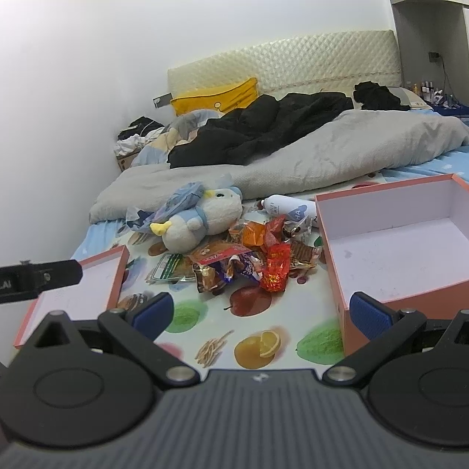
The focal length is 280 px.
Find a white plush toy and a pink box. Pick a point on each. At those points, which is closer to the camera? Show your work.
White plush toy: at (217, 211), depth ≈ 66.7 cm
Pink box: at (425, 244), depth ≈ 51.2 cm
Depths: 51.2 < 66.7
Answer: pink box
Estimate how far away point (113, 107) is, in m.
1.81
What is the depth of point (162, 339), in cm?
46.0
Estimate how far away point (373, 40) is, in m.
1.59
